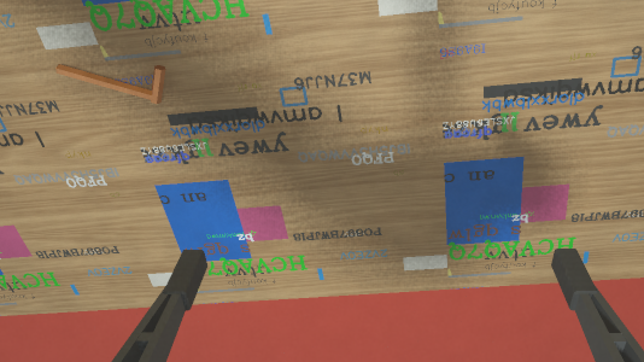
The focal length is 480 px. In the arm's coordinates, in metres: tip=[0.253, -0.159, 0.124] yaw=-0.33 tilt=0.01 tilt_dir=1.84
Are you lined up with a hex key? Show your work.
Hex key: pixel (118, 85)
Spot straight below the gripper: (377, 54)
Gap right in the picture ≈ -0.161 m
Gap up in the picture ≈ -0.016 m
Picture right, in the arm's axes = (cos(yaw), sin(yaw)) = (cos(-0.33), sin(-0.33)) = (0.946, -0.324)
Picture up, in the arm's axes = (-sin(yaw), cos(yaw)) = (0.324, 0.946)
Move = gap right * picture right + gap up * picture up = -0.161 * (0.946, -0.324) + (-0.016) * (0.324, 0.946) = (-0.157, 0.037) m
New position = tip + move = (0.253, -0.159) + (-0.157, 0.037) = (0.096, -0.122) m
Distance to move = sqrt((-0.157)^2 + 0.037^2) = 0.161 m
Lined up (within 0.02 m)? 0.161 >= 0.02, so no
